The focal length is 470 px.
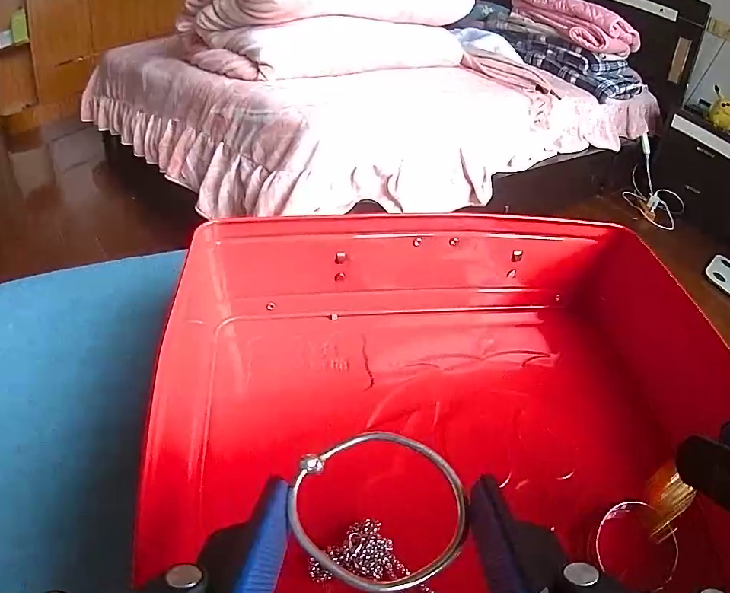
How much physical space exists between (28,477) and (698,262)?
6.268 ft

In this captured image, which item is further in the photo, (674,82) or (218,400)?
(674,82)

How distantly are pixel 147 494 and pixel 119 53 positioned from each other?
2.017 meters

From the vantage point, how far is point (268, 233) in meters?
0.231

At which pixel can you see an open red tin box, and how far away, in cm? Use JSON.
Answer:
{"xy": [533, 320], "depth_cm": 28.1}

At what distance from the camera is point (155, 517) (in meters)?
0.113

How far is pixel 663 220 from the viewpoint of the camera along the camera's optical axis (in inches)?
65.17

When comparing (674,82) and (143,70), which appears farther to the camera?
(674,82)

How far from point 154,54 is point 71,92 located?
5.614ft

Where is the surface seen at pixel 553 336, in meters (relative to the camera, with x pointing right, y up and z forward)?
(0.116, -0.022, 0.272)

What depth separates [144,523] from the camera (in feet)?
0.346

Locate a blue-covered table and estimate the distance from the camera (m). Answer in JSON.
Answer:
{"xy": [22, 396], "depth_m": 0.211}

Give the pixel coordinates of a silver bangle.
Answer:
(381, 510)

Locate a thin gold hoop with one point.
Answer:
(632, 544)

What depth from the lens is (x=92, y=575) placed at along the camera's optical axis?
0.144 m

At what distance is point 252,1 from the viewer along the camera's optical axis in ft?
2.652

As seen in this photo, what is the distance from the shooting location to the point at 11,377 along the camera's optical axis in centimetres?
22.0

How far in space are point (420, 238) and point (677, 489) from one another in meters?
0.180

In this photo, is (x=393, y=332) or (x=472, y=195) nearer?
(x=393, y=332)

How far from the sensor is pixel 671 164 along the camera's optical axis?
166.1 cm

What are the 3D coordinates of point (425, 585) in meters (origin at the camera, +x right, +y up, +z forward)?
(0.023, -0.110, 0.154)
